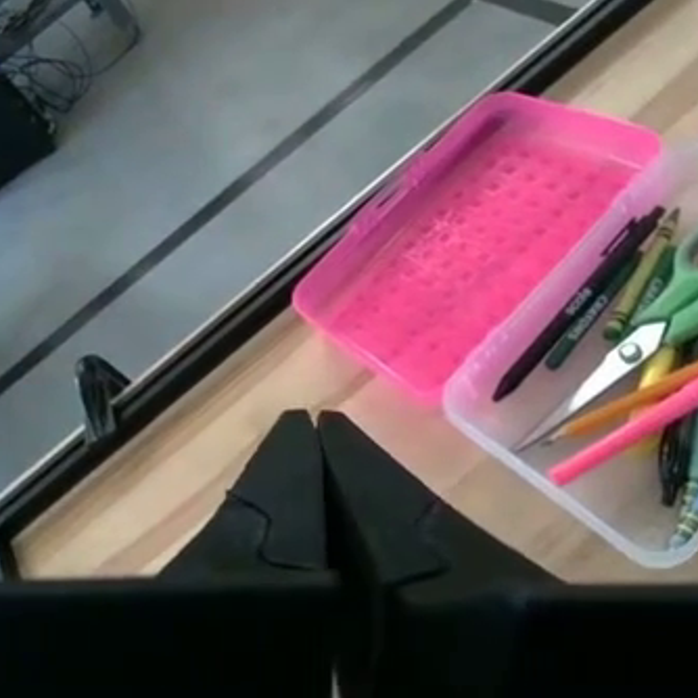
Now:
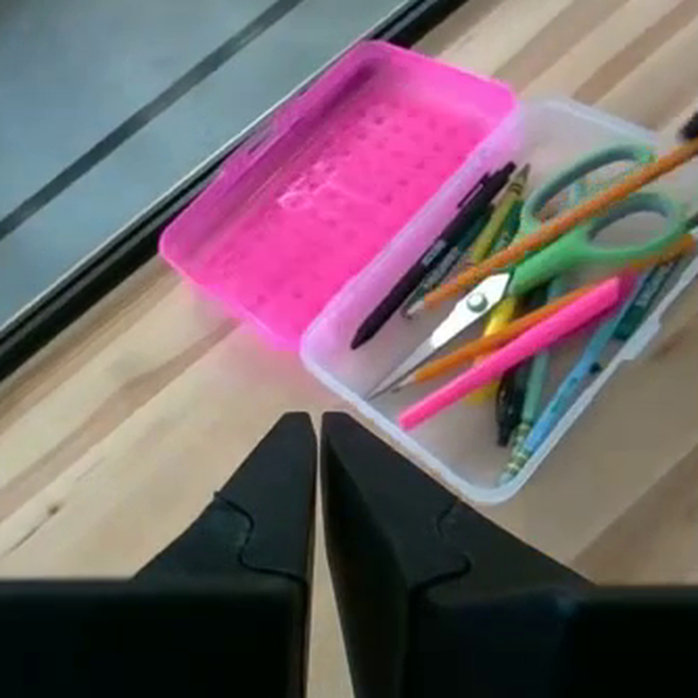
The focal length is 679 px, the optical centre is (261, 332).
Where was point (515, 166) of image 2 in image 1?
[663, 210]
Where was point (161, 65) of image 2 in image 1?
[270, 125]
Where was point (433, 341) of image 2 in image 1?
[583, 393]
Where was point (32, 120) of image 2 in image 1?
[148, 182]
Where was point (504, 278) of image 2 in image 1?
[660, 327]
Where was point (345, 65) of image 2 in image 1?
[473, 117]
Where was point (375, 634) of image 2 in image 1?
on the gripper
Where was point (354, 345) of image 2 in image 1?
[497, 397]
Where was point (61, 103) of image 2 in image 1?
[175, 165]
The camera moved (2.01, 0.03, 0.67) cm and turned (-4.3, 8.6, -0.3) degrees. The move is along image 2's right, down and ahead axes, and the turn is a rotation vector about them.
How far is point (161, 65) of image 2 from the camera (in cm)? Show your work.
Same point in image 1: (270, 125)
Lens distortion: small
Corrected for the turn = (270, 125) rotated by (4.3, -8.6, 0.3) degrees = (168, 65)
Disparity in x = 168 - 161 = 7 px, too small to triangulate
Depth by eye ≈ 213.5 cm
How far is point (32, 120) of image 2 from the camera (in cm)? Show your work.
Same point in image 1: (148, 182)
Lens distortion: small
Corrected for the turn = (148, 182) rotated by (4.3, -8.6, 0.3) degrees = (37, 120)
Disparity in x = 37 - 32 = 5 px, too small to triangulate
Depth by eye ≈ 222.5 cm
